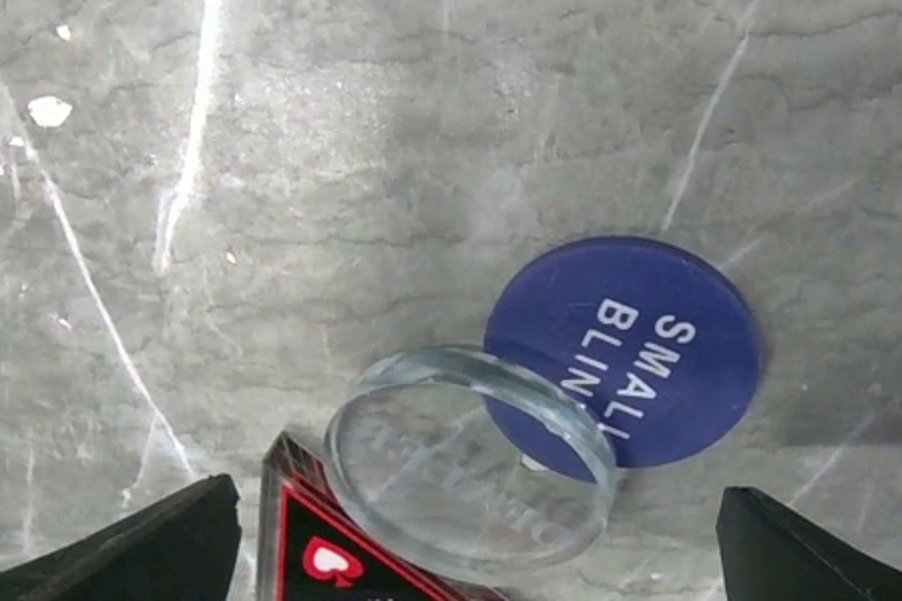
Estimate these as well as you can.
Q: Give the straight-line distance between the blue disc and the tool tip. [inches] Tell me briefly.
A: About 1.6 inches straight-line.
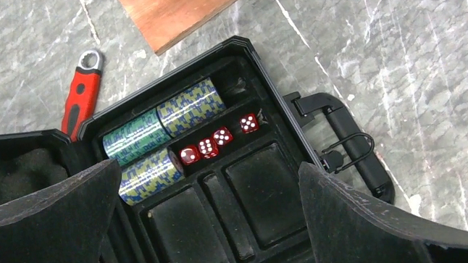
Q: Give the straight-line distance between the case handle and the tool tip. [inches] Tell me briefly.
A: About 8.8 inches straight-line.
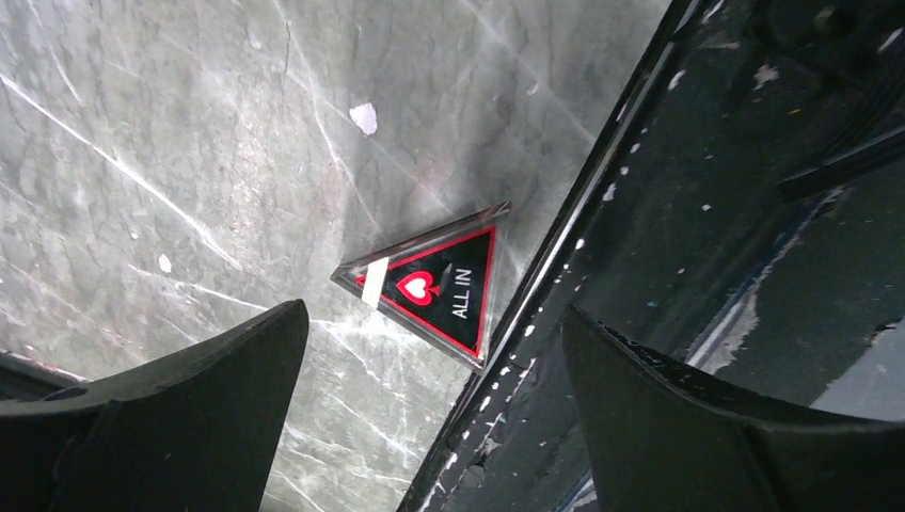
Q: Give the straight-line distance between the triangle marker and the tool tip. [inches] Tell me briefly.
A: About 0.9 inches straight-line.
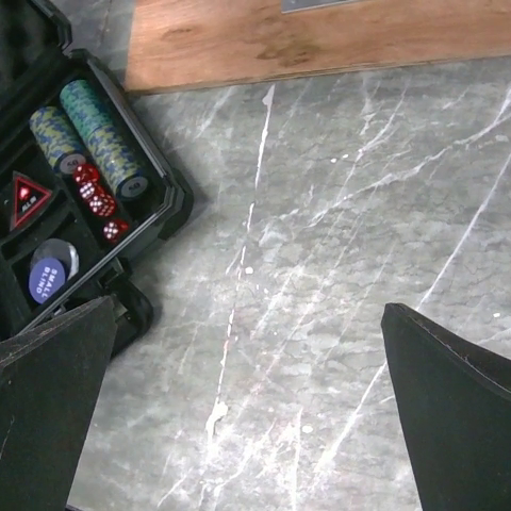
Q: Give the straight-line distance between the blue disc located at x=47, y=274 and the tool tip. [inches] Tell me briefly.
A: About 15.3 inches straight-line.
